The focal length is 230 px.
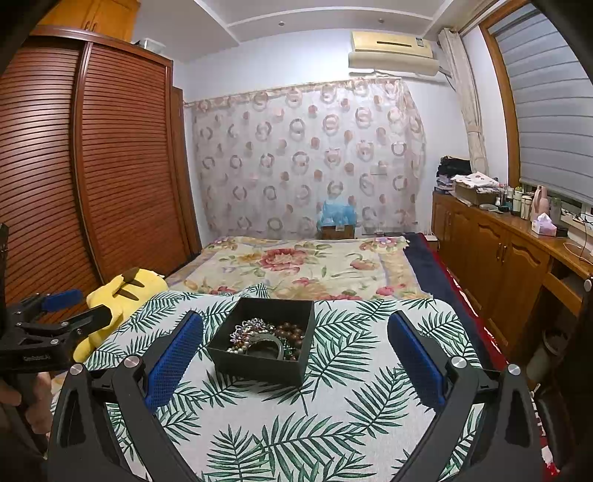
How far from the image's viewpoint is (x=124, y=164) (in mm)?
847

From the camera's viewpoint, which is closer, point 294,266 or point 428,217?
point 294,266

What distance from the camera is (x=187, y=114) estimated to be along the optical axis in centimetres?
196.8

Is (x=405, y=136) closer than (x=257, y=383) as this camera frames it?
No

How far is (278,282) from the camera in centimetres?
108.9

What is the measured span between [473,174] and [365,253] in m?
1.211

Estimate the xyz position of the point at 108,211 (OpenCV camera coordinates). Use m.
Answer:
(-0.862, -0.175, 0.782)

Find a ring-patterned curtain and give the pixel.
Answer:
[303, 159]

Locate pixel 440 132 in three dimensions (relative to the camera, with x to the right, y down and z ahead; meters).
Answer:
(1.416, -1.143, 1.691)

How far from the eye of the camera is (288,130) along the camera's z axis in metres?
1.960

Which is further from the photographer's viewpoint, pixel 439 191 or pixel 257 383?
pixel 439 191

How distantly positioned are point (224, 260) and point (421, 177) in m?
1.924

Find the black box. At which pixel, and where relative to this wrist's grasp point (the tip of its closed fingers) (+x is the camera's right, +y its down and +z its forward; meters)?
(258, 366), offset (-0.047, 0.110, 0.129)

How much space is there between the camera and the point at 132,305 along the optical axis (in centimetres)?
63.0

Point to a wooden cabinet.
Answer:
(495, 260)

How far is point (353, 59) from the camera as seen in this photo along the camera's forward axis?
1508 millimetres

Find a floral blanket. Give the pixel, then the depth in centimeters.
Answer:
[303, 267], 123.2 centimeters

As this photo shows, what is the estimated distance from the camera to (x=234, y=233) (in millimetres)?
2421

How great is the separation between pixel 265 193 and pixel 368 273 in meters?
1.473

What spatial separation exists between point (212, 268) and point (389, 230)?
1.677 meters

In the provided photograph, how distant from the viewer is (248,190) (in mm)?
2224
